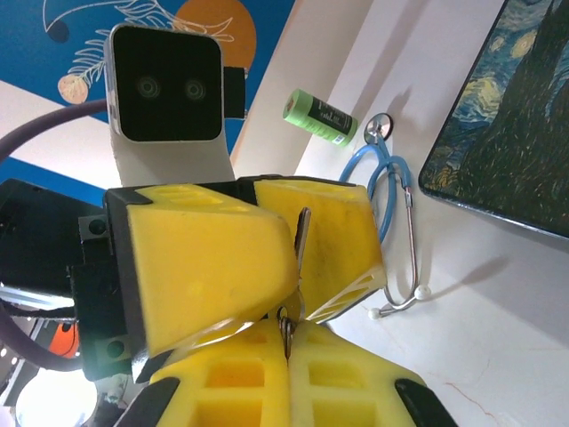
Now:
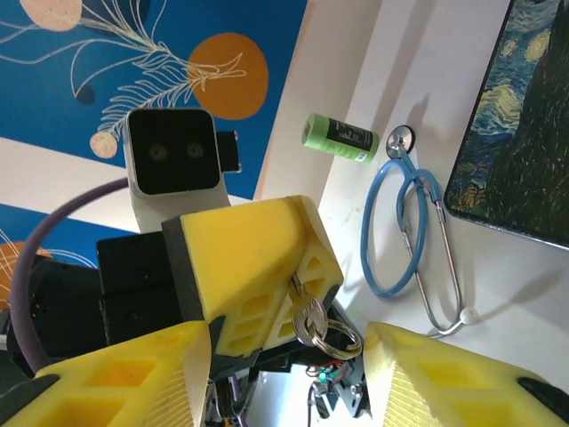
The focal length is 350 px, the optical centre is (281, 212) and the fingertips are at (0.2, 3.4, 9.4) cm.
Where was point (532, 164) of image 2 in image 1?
[503, 150]
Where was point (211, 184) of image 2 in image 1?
[210, 135]
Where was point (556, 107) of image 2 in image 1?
[532, 100]
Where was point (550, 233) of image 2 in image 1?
[511, 211]
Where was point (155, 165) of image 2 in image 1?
[143, 104]
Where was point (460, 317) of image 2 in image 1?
[415, 293]
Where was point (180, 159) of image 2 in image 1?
[175, 99]
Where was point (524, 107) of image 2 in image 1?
[503, 98]
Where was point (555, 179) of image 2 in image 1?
[522, 164]
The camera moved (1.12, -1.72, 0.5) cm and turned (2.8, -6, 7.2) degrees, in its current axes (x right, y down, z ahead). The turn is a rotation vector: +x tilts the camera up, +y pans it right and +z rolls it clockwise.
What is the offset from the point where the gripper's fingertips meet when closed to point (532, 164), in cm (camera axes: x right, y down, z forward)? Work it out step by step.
In image 1: (503, 150)
Lens distortion: small
Corrected for the turn = (503, 150) rotated by (-2.8, 6, -7.2) degrees = (546, 132)
Disparity in y = 132 - 164 = -32 px
Pixels from centre = 132 - 212 = -80 px
Depth = (focal length · move down - pixels from centre · move ahead) / disparity = (350 · (-1.72) - (-80) · 0.5) / (-32) = (-602 - (-40)) / (-32) = -562 / (-32) = 17.6 cm
Right of the camera ≈ 12.8 cm
Down from the camera ≈ -2.4 cm
From the fingertips = (right, down, depth) - fingertips = (12.8, -2.4, 17.6) - (0.2, 3.4, 9.4) = (12.6, -5.8, 8.2) cm
Between the fingers? no
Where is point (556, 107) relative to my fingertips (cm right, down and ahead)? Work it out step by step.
In image 1: (532, 100)
Lens distortion: small
Corrected for the turn = (532, 100) rotated by (-2.8, 6, -7.2) degrees = (570, 75)
Disparity in y = 75 - 107 = -32 px
Pixels from centre = 75 - 212 = -137 px
Depth = (focal length · move down - pixels from centre · move ahead) / disparity = (350 · (-1.72) - (-137) · 0.5) / (-32) = (-602 - (-68.5)) / (-32) = -533.5 / (-32) = 16.7 cm
Right of the camera ≈ 13.3 cm
Down from the camera ≈ -5.1 cm
From the fingertips = (right, down, depth) - fingertips = (13.3, -5.1, 16.7) - (0.2, 3.4, 9.4) = (13.1, -8.5, 7.3) cm
Between the fingers? no
